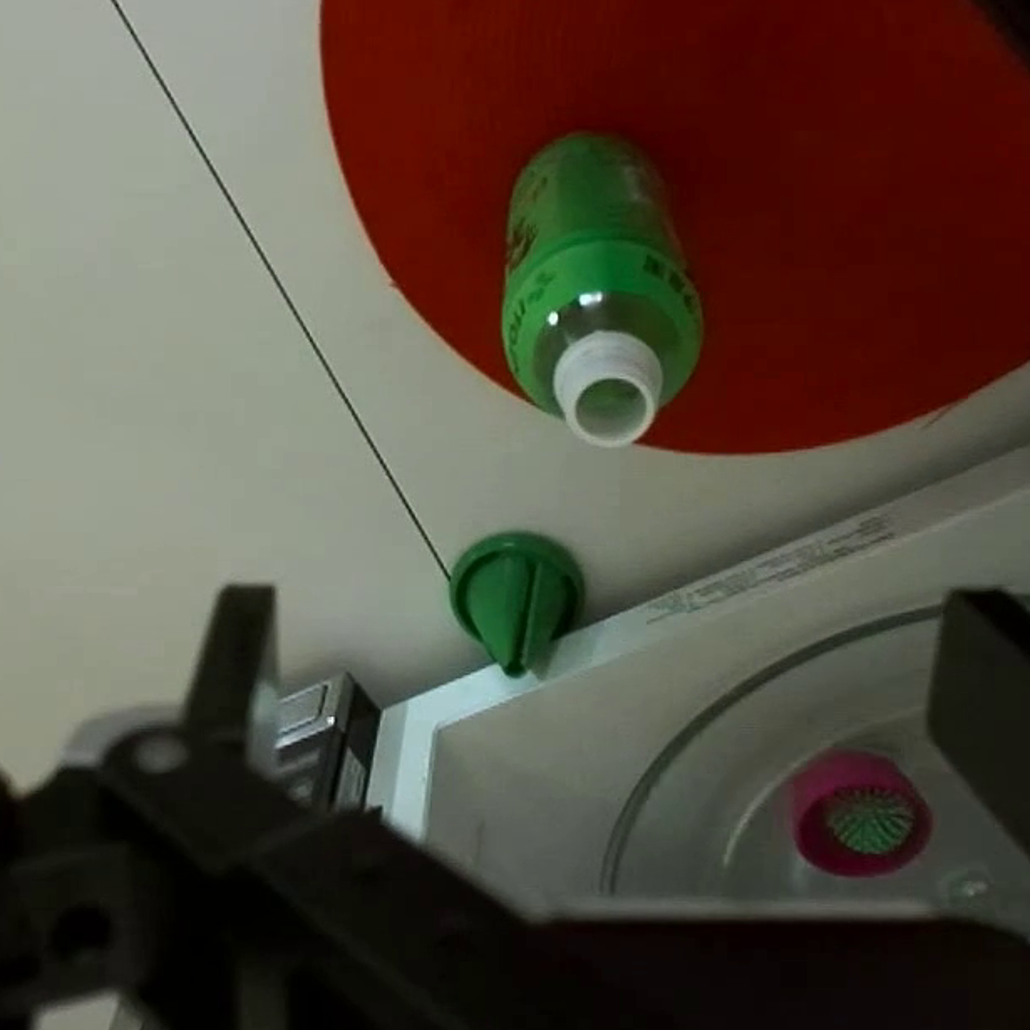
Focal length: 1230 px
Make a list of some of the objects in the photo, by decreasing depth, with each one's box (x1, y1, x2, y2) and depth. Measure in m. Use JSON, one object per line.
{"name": "green plastic knob", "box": [449, 533, 585, 677], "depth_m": 0.615}
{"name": "pink round strainer", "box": [791, 750, 931, 878], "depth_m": 0.561}
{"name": "green plastic bottle", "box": [502, 132, 703, 447], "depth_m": 0.382}
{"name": "white bottle cap", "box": [553, 330, 663, 447], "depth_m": 0.380}

